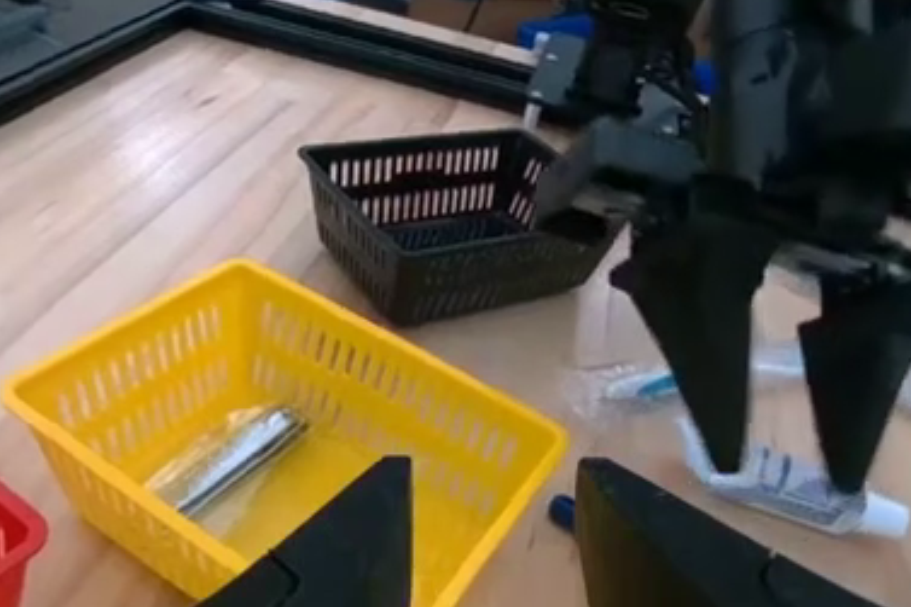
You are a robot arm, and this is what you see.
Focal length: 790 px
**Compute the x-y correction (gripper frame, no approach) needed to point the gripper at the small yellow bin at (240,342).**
8.8 centimetres left; 4.7 centimetres down

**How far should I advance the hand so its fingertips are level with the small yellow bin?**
20.9 centimetres

